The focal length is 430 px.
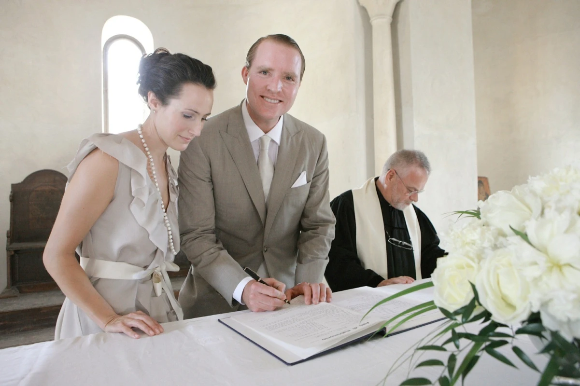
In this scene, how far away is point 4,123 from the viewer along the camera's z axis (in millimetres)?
6812

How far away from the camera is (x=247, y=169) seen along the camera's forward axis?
2.18 metres

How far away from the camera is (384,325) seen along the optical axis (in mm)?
845

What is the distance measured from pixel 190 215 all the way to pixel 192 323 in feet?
2.06

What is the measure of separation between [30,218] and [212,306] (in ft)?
17.8

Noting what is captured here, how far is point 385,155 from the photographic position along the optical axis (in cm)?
565

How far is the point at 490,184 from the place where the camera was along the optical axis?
933cm

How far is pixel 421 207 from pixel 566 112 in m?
4.96

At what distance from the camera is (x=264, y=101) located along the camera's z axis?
220cm

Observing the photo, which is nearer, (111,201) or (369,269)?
(111,201)

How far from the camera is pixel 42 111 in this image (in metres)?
7.05

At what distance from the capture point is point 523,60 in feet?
29.6

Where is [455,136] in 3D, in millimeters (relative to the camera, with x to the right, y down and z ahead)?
(2243, -771, 5848)

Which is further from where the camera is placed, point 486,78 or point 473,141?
point 486,78

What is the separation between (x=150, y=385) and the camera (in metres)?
1.04

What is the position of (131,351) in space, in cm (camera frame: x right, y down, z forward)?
(-47, 47, 127)

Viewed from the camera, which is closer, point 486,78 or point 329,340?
point 329,340

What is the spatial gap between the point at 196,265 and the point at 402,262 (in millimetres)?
1924

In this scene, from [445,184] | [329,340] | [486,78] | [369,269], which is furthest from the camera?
[486,78]

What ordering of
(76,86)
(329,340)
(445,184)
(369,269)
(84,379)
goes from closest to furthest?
(84,379), (329,340), (369,269), (445,184), (76,86)

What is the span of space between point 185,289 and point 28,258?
195 inches

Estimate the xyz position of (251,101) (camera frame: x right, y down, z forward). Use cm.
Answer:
(-20, -48, 224)

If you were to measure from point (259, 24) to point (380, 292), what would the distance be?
266 inches
